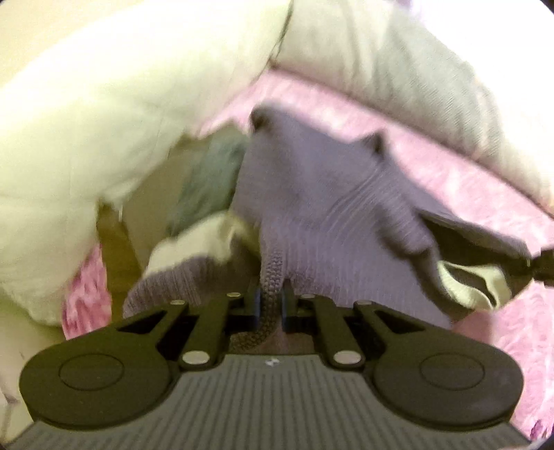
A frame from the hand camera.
What's the range from the camera to the spot at pixel <412, 24>?
a) 0.147m
b) 0.499m
c) 0.332m
d) 0.221m
b)
Compute the depth of the spot at pixel <186, 197> in camera coordinates.
a) 0.314m
b) 0.084m
c) 0.162m
a)
What depth does the camera see the spot at pixel <398, 328> at?
a) 0.315m
b) 0.156m
c) 0.077m
d) 0.038m
c)
Please verify whether the lens is less than 0.91m from the spot at pixel <213, 104>.
a) Yes
b) No
a)
Estimate the camera's range to the spot at pixel <331, 9>.
a) 0.288m
b) 0.491m
b)
Which is the closer of the two, the spot at pixel <108, 87> or the spot at pixel <127, 129>?
a) the spot at pixel <108, 87>
b) the spot at pixel <127, 129>
a)
What's the spatial distance between the spot at pixel <331, 9> and the spot at pixel <412, 24>?
a) 0.168m
b) 0.251m
b)
distance from the spot at pixel <127, 129> to the spot at pixel <108, 87>?
a) 0.146m
b) 0.278m
c) 0.530m
d) 0.077m
d)
